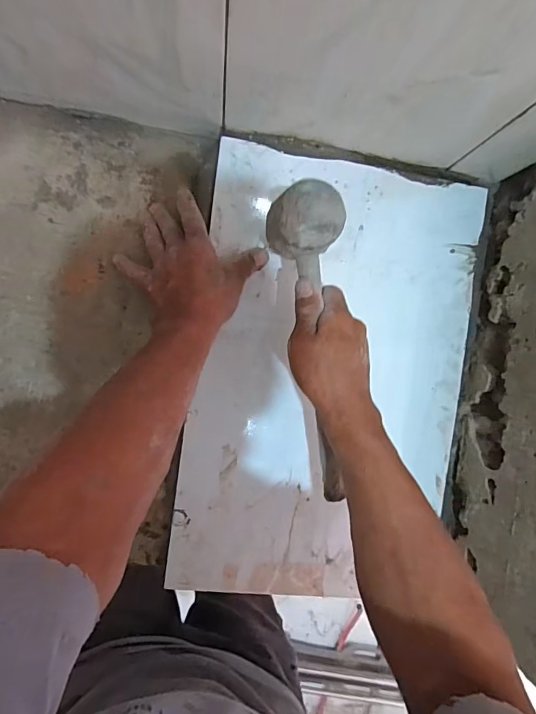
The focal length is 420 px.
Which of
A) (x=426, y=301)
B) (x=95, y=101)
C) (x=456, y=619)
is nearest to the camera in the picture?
(x=456, y=619)

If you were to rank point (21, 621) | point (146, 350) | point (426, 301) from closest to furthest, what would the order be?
point (21, 621) → point (146, 350) → point (426, 301)

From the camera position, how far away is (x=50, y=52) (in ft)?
1.158

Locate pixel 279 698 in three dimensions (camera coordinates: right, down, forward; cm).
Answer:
(1.4, 42.0, 51.9)

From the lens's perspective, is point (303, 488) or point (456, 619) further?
point (303, 488)

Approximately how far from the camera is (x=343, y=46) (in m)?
0.307

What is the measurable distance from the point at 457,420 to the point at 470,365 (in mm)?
68

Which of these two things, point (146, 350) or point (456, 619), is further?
point (146, 350)

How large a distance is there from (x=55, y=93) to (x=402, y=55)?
1.086ft

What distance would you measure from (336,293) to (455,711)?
307mm

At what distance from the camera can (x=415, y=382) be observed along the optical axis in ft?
1.616

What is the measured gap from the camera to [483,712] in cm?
24.3

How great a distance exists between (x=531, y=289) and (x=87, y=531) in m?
0.443

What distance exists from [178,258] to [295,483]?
272mm

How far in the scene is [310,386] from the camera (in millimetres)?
345

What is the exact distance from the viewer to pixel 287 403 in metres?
0.470

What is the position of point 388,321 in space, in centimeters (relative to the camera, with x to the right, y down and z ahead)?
(13.9, -4.1, 48.8)

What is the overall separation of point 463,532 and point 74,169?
0.592 m

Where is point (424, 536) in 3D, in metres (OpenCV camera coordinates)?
(0.112, 0.128, 0.302)

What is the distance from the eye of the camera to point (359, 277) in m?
0.474

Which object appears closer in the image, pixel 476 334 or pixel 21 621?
pixel 21 621

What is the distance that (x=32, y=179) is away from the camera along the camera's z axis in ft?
1.475

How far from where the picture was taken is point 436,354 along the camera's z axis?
1.610ft
